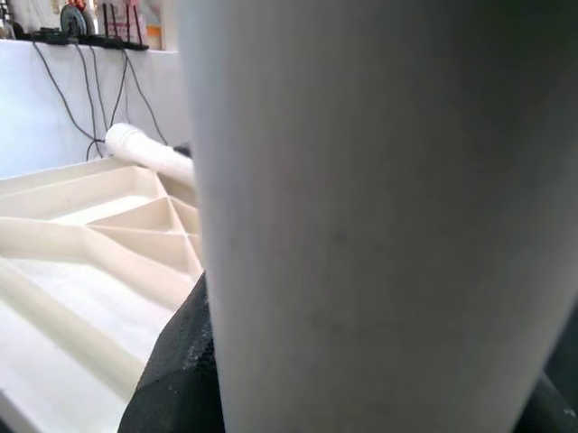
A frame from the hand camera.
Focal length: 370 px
Straight-line distance, the surface at (509, 317) to the leg at (361, 226) in millimetres? Roughly is fine.
28
Give me the depth of the surface at (383, 216). Report lengths in millimetres. Roughly is fine.
46
what depth is the leg at (361, 226) at
Report lengths in millimetres. Roughly is fine.
46
Distance from camera to the surface at (509, 317): does it exceed 100 millimetres? Reply YES or NO.
NO
Along the viewing direction, how far away is the surface at (401, 328) in millimetres? Roughly is fine.
52
What depth does the camera see the surface at (508, 325) at in millimetres? Roughly is fine.
55
the surface at (222, 179) further than 30 millimetres from cam
Reply YES or NO.
YES
Tell me the distance from the camera to the surface at (183, 350). Report lengths in millimetres. Roughly is fine.
64
